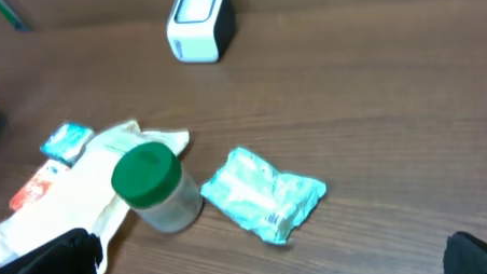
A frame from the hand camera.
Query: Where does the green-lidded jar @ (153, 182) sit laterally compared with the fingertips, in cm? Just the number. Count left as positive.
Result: 12
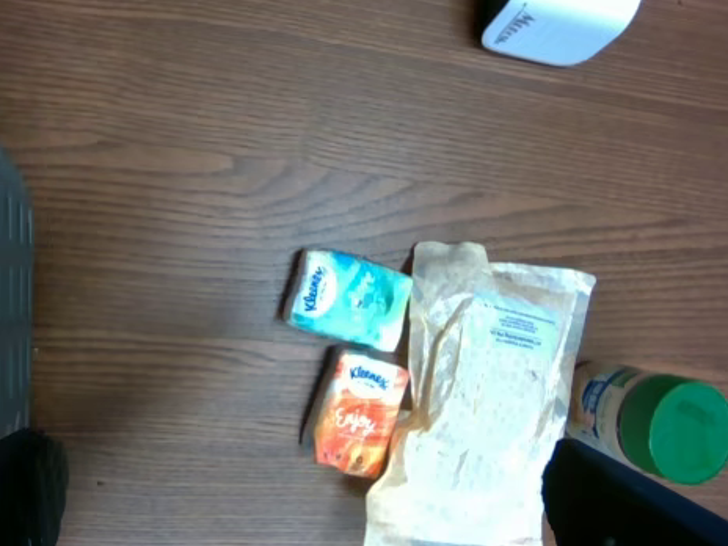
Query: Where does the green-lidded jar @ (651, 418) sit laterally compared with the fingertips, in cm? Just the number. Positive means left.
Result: -22
